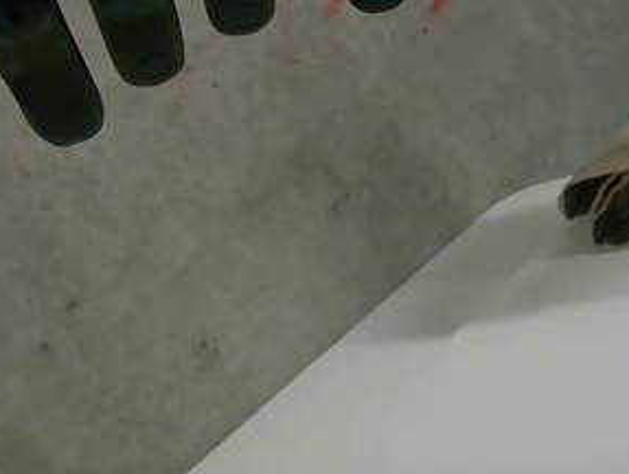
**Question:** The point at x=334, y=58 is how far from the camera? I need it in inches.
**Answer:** 35.3 in from the camera.

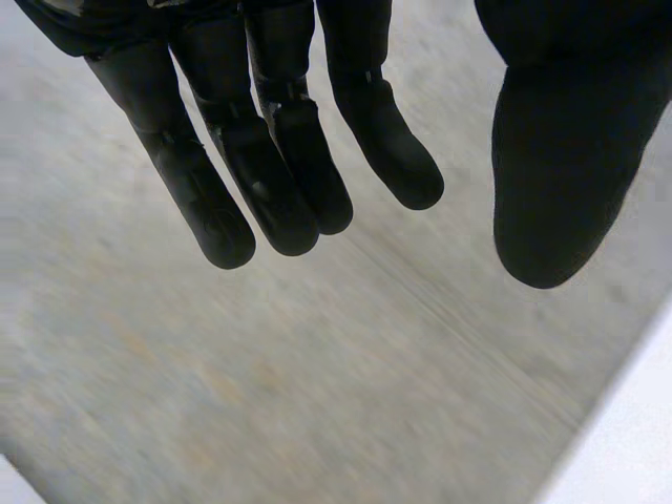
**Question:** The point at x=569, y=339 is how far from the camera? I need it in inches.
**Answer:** 25.3 in from the camera.

